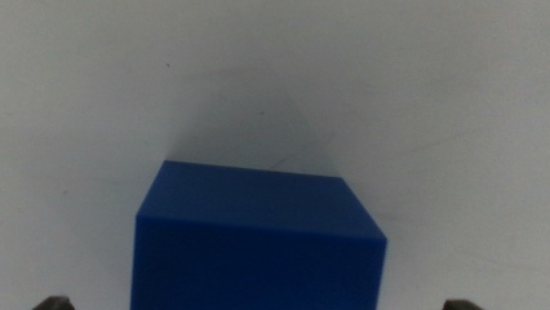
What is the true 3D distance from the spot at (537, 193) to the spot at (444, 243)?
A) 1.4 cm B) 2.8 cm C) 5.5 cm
B
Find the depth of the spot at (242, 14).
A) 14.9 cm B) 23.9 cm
A
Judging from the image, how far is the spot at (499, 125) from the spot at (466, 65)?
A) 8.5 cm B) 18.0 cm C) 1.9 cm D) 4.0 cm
C
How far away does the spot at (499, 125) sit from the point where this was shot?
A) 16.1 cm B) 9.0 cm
A
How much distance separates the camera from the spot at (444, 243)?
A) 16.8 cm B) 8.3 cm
A
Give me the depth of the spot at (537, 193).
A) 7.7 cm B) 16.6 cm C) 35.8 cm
B
